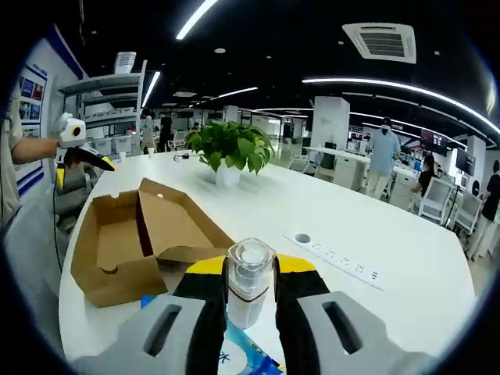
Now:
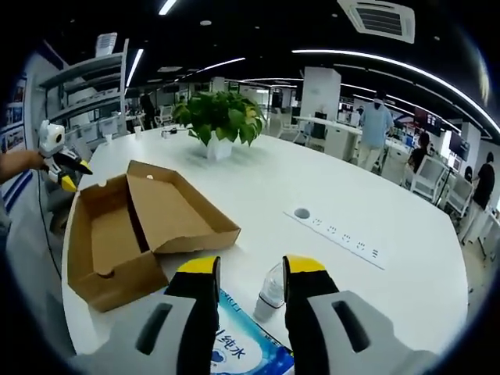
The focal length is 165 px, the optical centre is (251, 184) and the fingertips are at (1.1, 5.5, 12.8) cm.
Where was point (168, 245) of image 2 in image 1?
[171, 252]
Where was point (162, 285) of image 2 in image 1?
[159, 290]
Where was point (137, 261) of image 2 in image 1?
[140, 263]
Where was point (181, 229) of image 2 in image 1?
[184, 241]
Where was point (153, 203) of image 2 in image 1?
[161, 217]
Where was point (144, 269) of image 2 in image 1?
[145, 271]
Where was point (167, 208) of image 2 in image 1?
[174, 224]
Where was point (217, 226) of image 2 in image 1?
[217, 243]
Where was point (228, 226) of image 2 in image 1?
[227, 243]
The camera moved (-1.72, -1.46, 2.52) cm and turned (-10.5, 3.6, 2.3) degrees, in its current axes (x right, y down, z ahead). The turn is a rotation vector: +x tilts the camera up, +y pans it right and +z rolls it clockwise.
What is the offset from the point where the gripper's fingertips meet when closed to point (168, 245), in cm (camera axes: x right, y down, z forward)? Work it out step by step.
In image 1: (171, 252)
Lens distortion: too large to triangulate
Depth ≈ 17.2 cm
Right of the camera ≈ -10.0 cm
Down from the camera ≈ 7.4 cm
From the fingertips = (right, down, depth) - fingertips = (-10.0, 7.4, 17.2) - (1.1, 5.5, 12.8) = (-11.1, 1.9, 4.4) cm
Between the fingers? no
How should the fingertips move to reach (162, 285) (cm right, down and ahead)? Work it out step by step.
In image 1: (159, 290)
Lens distortion: too large to triangulate
Depth ≈ 19.5 cm
Right of the camera ≈ -14.0 cm
Down from the camera ≈ 15.8 cm
From the fingertips = (right, down, depth) - fingertips = (-14.0, 15.8, 19.5) - (1.1, 5.5, 12.8) = (-15.1, 10.3, 6.7) cm
Between the fingers? no
